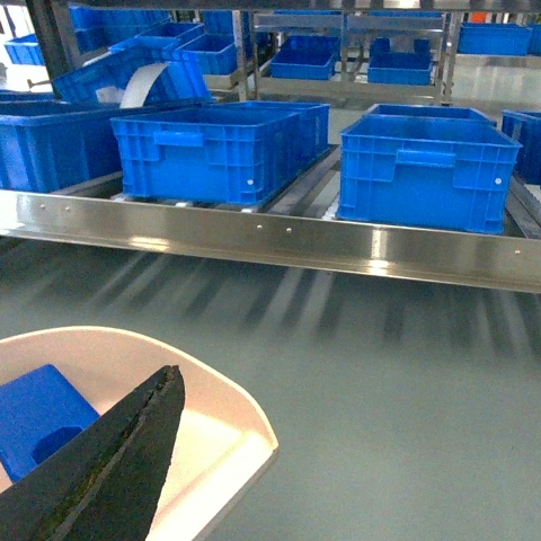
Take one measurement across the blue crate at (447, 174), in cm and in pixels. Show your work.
True size ≈ 29.9 cm
Edge pixels: (342, 164), (508, 180)
Apparent size = √((508 - 342)² + (180 - 164)²) = 167 px
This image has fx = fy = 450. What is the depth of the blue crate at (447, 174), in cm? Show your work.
Distance = focal length · true size / apparent size = 450 · 29.9 / 167 = 80.6 cm
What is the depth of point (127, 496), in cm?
7.7
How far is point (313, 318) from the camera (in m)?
1.026
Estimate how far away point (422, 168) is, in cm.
81.5
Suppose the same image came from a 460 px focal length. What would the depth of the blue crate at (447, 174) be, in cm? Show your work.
Distance = focal length · true size / apparent size = 460 · 29.9 / 167 = 82.4 cm
